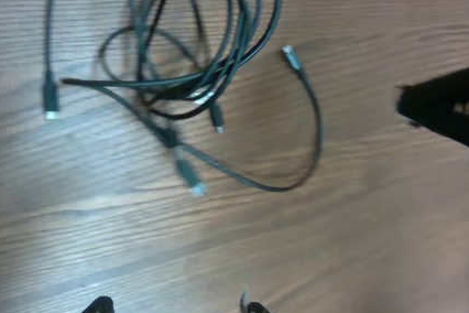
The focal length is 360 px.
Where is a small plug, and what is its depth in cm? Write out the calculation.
Pixel: (48, 90)
Opposite edges: (48, 70), (52, 119)
Span in pixels = sqrt((52 - 48)**2 + (119 - 70)**2) = 49 px
Real span ~ 4.1 cm
Depth = focal length * real span / span in pixels = 360 * 4.1 / 49 = 30.1 cm
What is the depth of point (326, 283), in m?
0.47
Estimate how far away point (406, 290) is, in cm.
53.4
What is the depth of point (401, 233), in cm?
51.0
